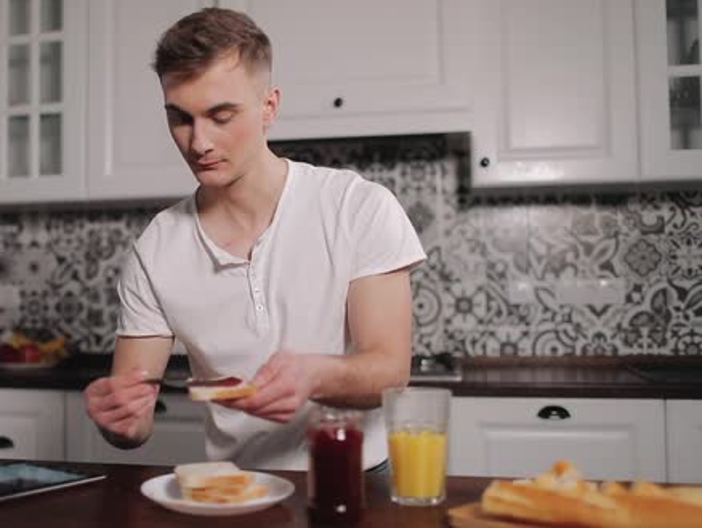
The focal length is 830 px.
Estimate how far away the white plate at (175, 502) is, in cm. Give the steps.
Edges: (140, 493), (294, 490)
True size ≈ 18.4 cm
Size in the image = √((294 − 140)² + (493 − 490)²) = 154 px
Distance = focal length × true size ÷ size in the image = 830 × 18.4 ÷ 154 = 99.2 cm
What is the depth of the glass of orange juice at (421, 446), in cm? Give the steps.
Edges: (416, 386), (416, 506)
True size ≈ 14.5 cm
Size in the image = 506 − 386 = 120 px
Distance = focal length × true size ÷ size in the image = 830 × 14.5 ÷ 120 = 100.3 cm
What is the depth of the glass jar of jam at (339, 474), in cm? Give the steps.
Edges: (336, 408), (336, 527)
True size ≈ 13.7 cm
Size in the image = 527 − 408 = 119 px
Distance = focal length × true size ÷ size in the image = 830 × 13.7 ÷ 119 = 95.6 cm
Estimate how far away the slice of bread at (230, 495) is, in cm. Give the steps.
Edges: (182, 495), (268, 492)
True size ≈ 10.1 cm
Size in the image = √((268 − 182)² + (495 − 492)²) = 86 px
Distance = focal length × true size ÷ size in the image = 830 × 10.1 ÷ 86 = 97.5 cm
